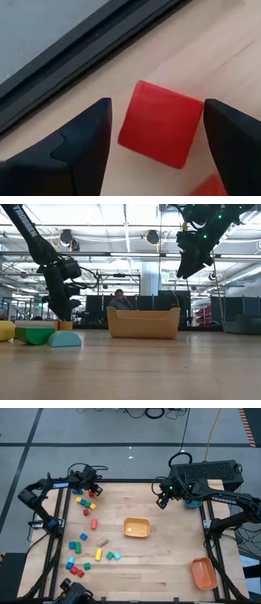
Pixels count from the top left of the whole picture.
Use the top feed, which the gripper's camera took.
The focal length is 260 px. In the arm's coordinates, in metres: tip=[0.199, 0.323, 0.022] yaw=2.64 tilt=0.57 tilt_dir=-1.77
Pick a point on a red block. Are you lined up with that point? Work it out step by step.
Red block: pixel (160, 122)
Going straight down, the gripper lands at: (158, 114)
Offset right in the picture ≈ 0.002 m
Offset up in the picture ≈ -0.004 m
Picture right, in the arm's axes = (cos(yaw), sin(yaw)) = (cos(2.64), sin(2.64)) = (-0.877, 0.481)
Picture up, in the arm's axes = (-sin(yaw), cos(yaw)) = (-0.481, -0.877)
Move = offset right × picture right + offset up × picture up = 0.002 × (-0.877, 0.481) + (-0.004) × (-0.481, -0.877) = (0.000, 0.004) m
New position = tip + move = (0.199, 0.323) + (0.000, 0.004) = (0.199, 0.327) m
Distance to move = √(0.000² + 0.004²) = 0.004 m
Lined up (within 0.02 m)? 0.004 < 0.02, so yes
